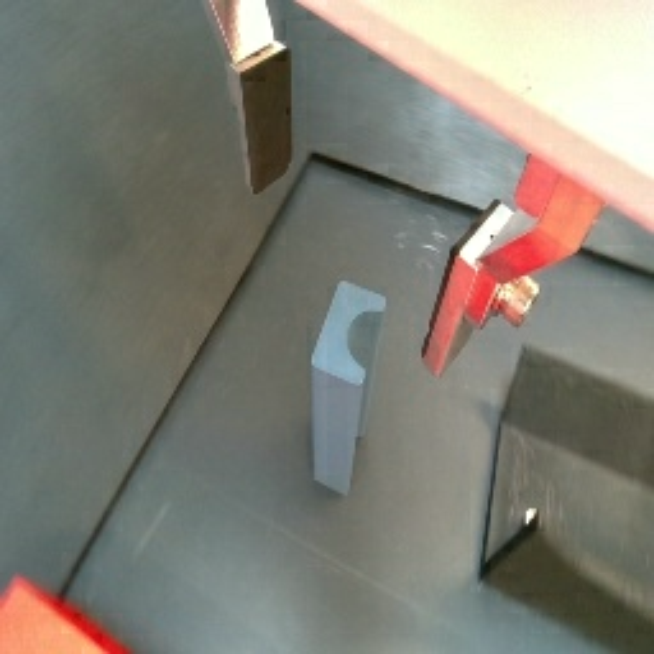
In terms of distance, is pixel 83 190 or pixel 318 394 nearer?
pixel 318 394

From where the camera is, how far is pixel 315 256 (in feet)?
1.106

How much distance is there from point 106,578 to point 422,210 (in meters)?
0.317

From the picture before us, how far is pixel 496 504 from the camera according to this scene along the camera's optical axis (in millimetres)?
237

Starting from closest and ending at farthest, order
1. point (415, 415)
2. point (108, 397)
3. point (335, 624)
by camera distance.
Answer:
point (335, 624) → point (108, 397) → point (415, 415)

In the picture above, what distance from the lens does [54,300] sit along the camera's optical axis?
0.742ft

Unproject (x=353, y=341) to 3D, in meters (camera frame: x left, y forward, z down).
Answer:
(-0.016, 0.190, 0.004)

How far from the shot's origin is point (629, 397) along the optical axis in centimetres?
23.7

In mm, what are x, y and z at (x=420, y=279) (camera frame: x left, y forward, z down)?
(-82, 326, -31)

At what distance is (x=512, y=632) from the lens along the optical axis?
21.3cm

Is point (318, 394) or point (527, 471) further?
point (527, 471)

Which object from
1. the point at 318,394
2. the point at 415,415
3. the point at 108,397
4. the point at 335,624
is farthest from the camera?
the point at 415,415

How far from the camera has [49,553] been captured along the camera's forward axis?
0.698ft

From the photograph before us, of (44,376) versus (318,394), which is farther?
(44,376)

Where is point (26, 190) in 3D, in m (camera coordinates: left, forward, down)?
(0.164, 0.222, -0.059)

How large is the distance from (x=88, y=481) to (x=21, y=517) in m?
0.032

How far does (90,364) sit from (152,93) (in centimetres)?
14.7

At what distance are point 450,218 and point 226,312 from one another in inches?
8.14

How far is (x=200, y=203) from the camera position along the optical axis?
29.8cm

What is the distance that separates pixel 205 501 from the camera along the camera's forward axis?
0.803 ft

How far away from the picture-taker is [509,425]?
26.0cm

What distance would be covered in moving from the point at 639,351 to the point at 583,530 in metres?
0.130

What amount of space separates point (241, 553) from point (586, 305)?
29.2 centimetres
